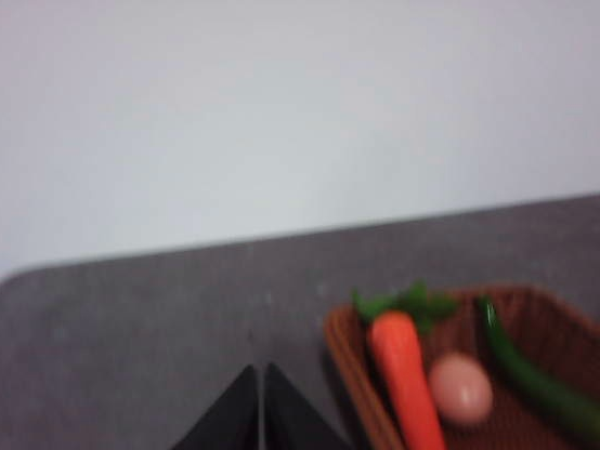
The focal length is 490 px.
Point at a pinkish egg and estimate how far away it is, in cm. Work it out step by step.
Pixel: (459, 383)
Opposite edges: (434, 402), (487, 376)
Size in pixels = sqrt((487 - 434)**2 + (402 - 376)**2) = 59 px
Real size ~ 4.2 cm
Distance from the camera = focal length * real size / size in pixels = 490 * 4.2 / 59 = 34.9 cm
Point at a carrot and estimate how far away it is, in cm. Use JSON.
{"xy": [391, 335], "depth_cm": 37.0}
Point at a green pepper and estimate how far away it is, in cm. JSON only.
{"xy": [574, 411], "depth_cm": 32.4}
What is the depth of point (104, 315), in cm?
58.8
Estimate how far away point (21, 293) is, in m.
0.665
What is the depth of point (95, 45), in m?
0.636
